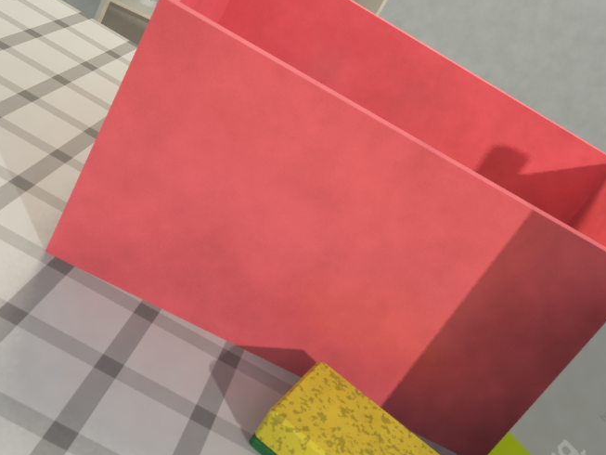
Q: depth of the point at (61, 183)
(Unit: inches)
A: Roughly 20.7 inches.
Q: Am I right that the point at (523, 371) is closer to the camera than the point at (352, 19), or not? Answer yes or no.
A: Yes.
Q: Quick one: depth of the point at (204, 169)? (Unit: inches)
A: Roughly 16.7 inches.
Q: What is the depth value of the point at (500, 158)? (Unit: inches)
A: Roughly 28.0 inches.
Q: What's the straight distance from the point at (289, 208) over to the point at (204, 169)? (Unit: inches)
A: Roughly 2.0 inches.
